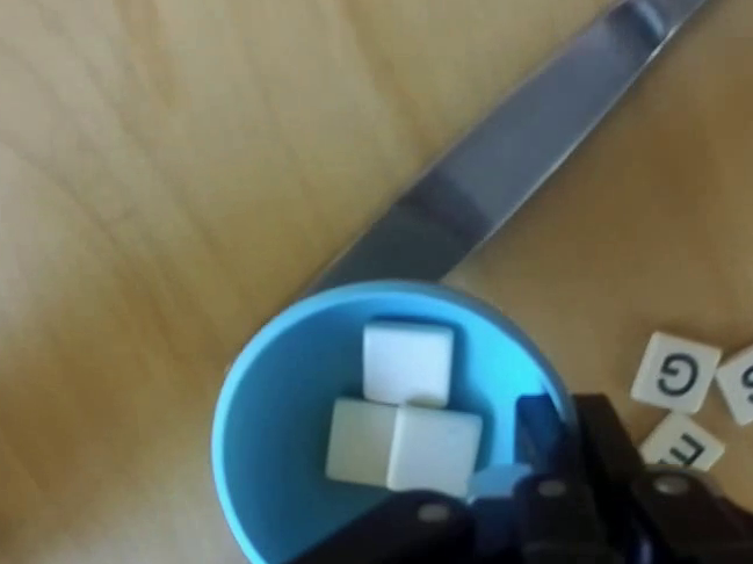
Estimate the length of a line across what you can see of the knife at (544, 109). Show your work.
Actual span ≈ 1.9 cm
Edges: (521, 84), (577, 145)
Apparent span = √((577 - 521)² + (145 - 84)²) = 83 px
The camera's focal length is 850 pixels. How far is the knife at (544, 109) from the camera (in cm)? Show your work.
Distance from the camera = focal length × actual span / apparent span = 850 × 1.9 / 83 = 19.5 cm
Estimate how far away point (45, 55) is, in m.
0.193
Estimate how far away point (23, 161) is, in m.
0.200
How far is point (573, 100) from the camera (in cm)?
19.9
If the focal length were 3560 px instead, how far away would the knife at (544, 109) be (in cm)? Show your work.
Distance from the camera = focal length × actual span / apparent span = 3560 × 1.9 / 83 = 81.5 cm
